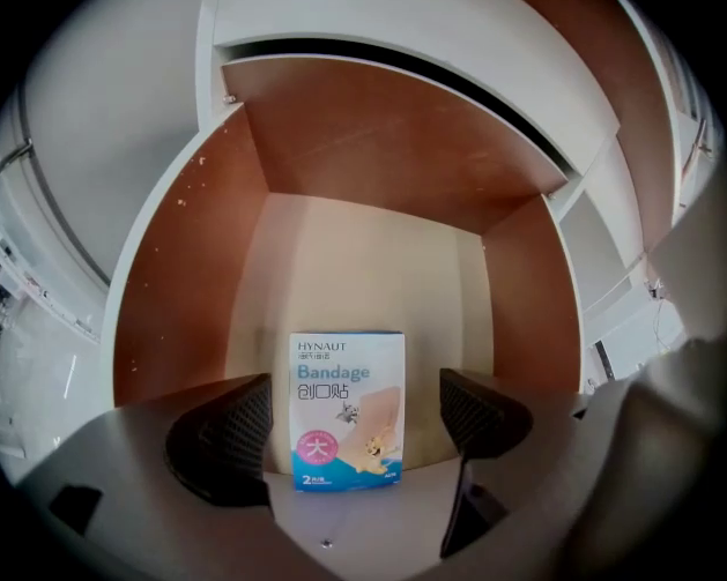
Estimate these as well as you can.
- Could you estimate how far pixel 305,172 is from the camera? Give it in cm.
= 14.5
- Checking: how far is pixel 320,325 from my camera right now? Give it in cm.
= 14.9
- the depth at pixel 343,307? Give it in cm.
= 15.7
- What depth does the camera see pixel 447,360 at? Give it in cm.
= 16.7
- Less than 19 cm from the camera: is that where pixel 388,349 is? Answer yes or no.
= yes
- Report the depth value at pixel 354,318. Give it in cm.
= 15.7
